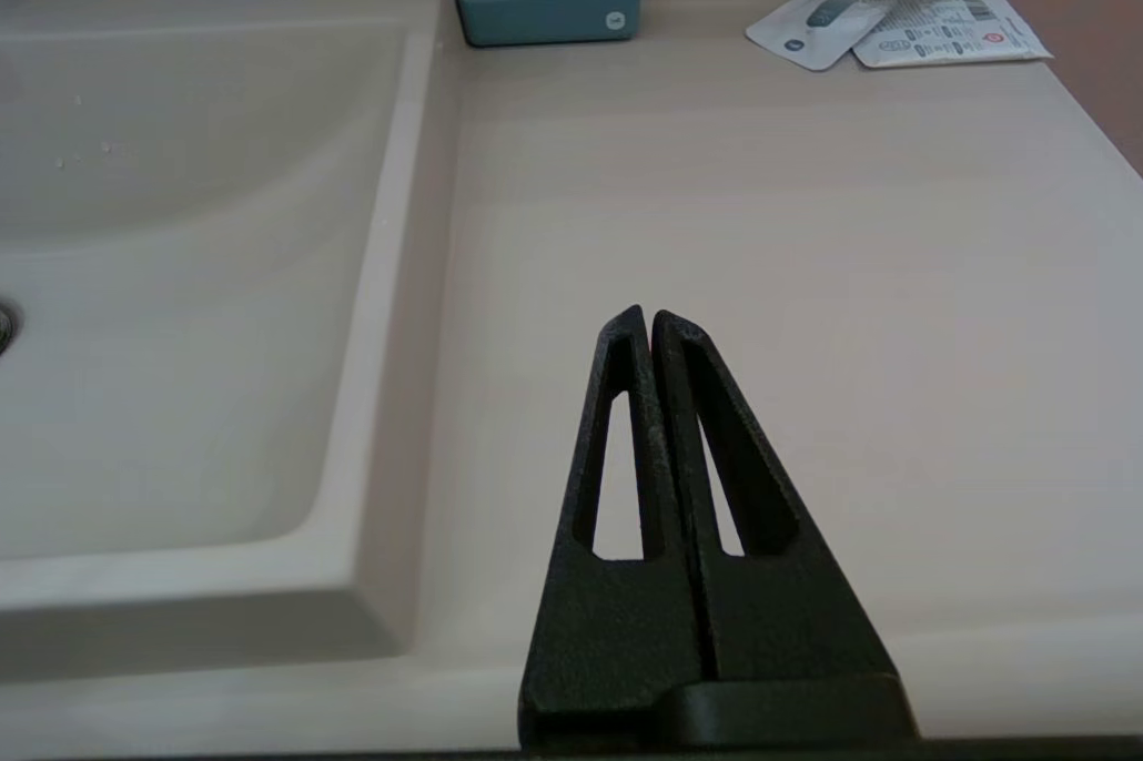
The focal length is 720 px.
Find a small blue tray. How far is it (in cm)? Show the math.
Pixel: (528, 2)
Opposite edges: (458, 4), (638, 4)
Span in the image = 638 - 458 = 180 px
Physical span: about 11.4 cm
Depth = focal length * physical span / span in the image = 720 * 11.4 / 180 = 45.6 cm
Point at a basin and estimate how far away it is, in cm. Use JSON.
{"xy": [159, 479], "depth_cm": 33.3}
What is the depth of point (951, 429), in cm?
29.1
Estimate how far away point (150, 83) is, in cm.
40.3
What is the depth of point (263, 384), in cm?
35.5
